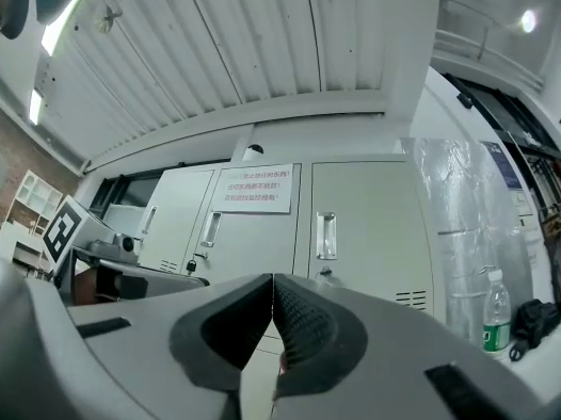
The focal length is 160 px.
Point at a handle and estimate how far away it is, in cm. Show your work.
Position in the image: (326, 236)
Opposite edges: (326, 212), (326, 259)
Apparent size = 259 − 212 = 47 px
Real size ≈ 10.3 cm
Depth = focal length × real size ÷ apparent size = 160 × 10.3 ÷ 47 = 35.1 cm
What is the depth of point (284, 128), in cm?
127.5
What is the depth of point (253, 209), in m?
0.409
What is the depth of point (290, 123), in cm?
128.9
